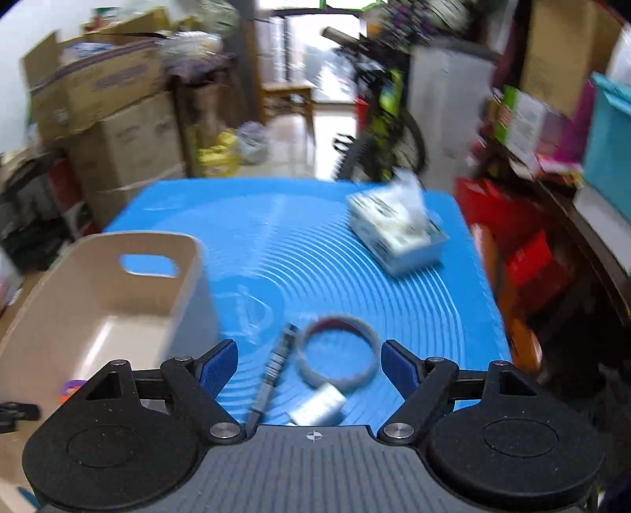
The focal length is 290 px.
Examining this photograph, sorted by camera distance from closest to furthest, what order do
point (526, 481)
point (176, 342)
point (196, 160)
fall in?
point (526, 481) → point (176, 342) → point (196, 160)

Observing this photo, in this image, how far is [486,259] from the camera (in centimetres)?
58.3

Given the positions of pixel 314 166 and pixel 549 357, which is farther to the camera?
pixel 314 166

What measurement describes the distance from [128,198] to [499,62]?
4.917 feet

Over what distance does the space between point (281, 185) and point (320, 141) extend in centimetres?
168.3

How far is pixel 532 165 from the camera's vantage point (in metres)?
0.642

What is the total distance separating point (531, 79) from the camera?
0.603 m

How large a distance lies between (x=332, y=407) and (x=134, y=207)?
57.8 cm

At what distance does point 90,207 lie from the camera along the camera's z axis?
90.7 cm

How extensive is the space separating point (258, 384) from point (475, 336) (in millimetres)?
257

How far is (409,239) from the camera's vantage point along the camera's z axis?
0.359m

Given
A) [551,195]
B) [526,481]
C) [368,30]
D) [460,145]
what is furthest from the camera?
[368,30]

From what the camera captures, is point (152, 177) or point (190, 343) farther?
point (152, 177)

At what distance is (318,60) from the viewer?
7.910ft

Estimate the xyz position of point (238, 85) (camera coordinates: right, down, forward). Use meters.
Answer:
(-0.525, -1.316, 1.666)

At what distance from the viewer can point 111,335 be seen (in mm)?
318

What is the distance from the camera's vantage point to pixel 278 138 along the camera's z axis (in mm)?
2075

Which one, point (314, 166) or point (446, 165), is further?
point (314, 166)

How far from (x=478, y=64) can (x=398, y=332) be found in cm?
127.6

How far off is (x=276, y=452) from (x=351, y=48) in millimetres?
1318

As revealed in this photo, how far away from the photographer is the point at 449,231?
0.456 metres

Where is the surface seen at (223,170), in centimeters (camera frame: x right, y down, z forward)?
(-48.3, -56.5, 143.7)

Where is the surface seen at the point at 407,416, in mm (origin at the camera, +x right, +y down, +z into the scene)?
(22, 33, 63)
